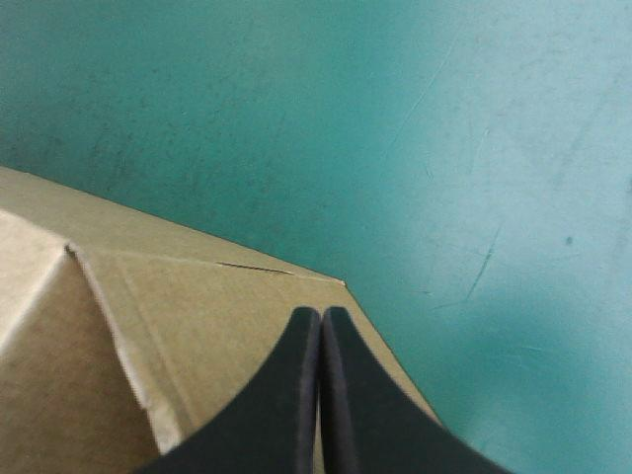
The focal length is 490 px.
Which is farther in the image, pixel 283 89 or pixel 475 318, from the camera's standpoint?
pixel 283 89

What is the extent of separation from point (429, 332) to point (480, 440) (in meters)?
0.055

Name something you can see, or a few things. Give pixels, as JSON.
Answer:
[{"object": "board", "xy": [178, 316]}]

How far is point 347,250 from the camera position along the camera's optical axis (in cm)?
28.0

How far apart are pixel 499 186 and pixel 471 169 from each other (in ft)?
0.054

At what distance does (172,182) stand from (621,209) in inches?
10.45

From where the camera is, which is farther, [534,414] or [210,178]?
[210,178]

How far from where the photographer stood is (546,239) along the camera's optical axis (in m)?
0.239

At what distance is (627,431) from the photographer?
21.4cm

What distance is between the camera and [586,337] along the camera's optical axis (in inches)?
8.89

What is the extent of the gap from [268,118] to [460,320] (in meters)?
0.169

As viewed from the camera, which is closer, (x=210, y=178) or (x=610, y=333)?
(x=610, y=333)

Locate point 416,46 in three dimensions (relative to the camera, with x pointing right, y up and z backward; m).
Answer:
(0.058, 0.096, -0.281)

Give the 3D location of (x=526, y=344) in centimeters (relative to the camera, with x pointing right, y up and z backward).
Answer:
(10.2, -6.2, -23.6)

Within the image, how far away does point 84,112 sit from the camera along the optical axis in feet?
1.256

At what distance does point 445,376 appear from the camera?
248 mm

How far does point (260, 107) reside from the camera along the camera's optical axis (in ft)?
1.045

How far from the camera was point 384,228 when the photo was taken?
27.3cm
